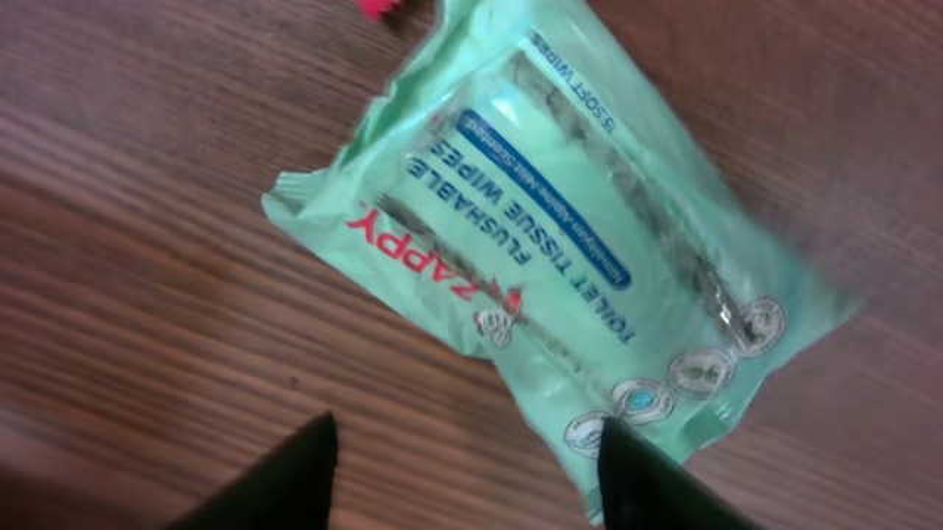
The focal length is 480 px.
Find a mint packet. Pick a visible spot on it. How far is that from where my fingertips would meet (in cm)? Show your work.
Where the fingertips would meet: pixel (465, 439), depth ≈ 9.5 cm
Mint packet: pixel (522, 206), depth ≈ 9.6 cm
Forward = object depth - fingertip depth = 9.6 - 9.5 = 0.1 cm
Right of the fingertips ≈ 1.1 cm
Down from the fingertips ≈ -4.6 cm
Straight-line distance = √(forward² + right² + down²) = √(0.1² + 1.1² + (-4.6)²) = 4.7 cm
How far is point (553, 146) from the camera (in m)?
0.090
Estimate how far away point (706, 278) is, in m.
0.097
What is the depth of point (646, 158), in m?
0.089
